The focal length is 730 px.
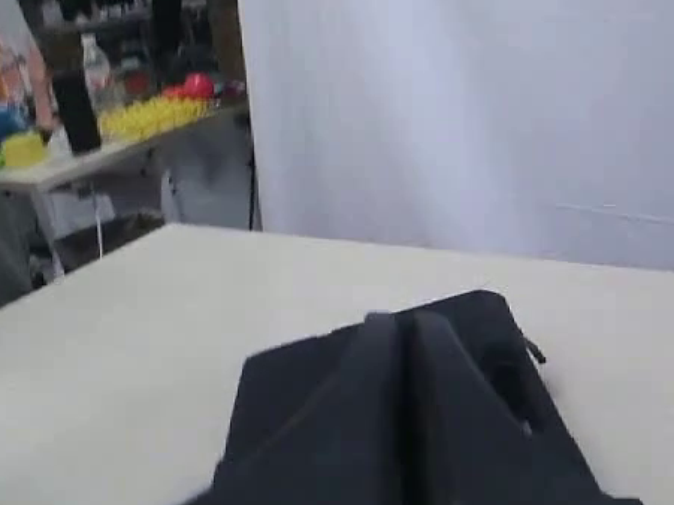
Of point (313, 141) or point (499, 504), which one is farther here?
point (313, 141)

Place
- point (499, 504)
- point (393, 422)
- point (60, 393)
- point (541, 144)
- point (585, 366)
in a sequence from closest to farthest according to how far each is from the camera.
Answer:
point (499, 504)
point (393, 422)
point (585, 366)
point (60, 393)
point (541, 144)

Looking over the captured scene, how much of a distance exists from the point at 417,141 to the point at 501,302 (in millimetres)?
482

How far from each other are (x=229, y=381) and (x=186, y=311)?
0.565ft

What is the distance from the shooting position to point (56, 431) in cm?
64.9

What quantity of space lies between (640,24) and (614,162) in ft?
0.53

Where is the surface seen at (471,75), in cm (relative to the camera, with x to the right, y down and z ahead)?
(17.0, -22.4, 90.8)

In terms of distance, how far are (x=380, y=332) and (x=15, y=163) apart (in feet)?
5.83

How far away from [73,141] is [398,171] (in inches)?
37.80

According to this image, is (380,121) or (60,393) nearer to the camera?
(60,393)

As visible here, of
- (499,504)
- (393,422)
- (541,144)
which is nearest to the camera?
(499,504)

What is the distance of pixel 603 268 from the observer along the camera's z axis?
679 mm

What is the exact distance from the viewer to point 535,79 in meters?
0.87

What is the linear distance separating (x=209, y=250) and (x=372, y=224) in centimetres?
25.2

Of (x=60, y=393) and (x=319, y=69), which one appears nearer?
(x=60, y=393)

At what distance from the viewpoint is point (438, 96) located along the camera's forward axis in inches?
37.12

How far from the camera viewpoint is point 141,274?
93.3cm

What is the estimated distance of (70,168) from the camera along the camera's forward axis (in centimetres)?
163.5

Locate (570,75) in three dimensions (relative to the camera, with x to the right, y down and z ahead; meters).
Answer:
(0.275, -0.209, 0.843)

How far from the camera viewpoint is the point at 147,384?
2.238 feet

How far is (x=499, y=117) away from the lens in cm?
90.8

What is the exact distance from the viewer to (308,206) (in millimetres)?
1144

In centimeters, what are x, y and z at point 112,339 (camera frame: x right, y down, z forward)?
(-22.6, 8.7, 78.0)
